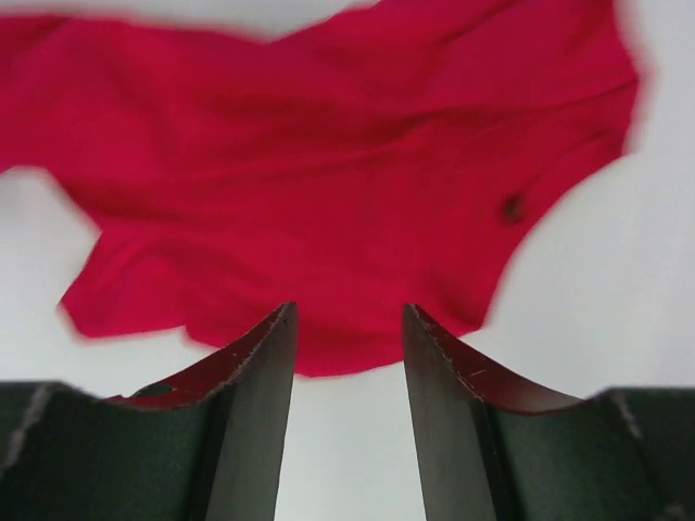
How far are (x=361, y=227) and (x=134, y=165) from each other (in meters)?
0.176

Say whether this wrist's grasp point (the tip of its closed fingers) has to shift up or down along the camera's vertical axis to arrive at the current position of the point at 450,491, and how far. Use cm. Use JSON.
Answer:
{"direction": "down", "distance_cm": 2.5}

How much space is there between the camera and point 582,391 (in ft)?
1.003

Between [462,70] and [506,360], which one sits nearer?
[462,70]

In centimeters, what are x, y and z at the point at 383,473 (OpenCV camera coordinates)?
(2.5, 16.8, 33.7)

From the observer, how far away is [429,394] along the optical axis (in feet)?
0.322

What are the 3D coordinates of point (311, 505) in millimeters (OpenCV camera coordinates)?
(-34, 201, 351)

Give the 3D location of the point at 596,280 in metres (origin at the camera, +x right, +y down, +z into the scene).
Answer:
(0.169, 0.012, 0.291)

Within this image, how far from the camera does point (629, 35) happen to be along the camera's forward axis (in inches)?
10.35

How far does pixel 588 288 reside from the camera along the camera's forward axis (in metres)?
0.293

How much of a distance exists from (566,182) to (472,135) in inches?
2.76

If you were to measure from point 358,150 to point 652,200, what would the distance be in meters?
0.197

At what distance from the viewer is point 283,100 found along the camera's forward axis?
29.3 centimetres

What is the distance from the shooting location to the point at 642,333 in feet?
0.963

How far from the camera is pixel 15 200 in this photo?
0.333 meters

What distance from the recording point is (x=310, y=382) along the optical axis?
33.0 cm

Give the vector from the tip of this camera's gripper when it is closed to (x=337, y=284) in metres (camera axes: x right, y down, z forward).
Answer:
(-0.010, -0.001, 0.162)

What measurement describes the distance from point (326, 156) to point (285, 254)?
0.249 ft

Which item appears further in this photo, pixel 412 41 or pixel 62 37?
pixel 62 37

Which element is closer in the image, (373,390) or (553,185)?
(553,185)

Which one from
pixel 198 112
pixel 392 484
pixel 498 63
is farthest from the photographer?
pixel 392 484

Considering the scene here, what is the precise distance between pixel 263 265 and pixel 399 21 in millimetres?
189

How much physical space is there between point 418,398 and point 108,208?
11.96 inches

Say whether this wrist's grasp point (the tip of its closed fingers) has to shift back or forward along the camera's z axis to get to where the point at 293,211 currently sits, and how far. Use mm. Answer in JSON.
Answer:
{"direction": "forward", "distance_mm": 155}

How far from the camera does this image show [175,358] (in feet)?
1.115

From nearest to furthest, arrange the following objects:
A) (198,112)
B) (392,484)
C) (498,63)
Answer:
(498,63) → (198,112) → (392,484)

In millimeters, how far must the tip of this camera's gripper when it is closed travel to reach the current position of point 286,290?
173
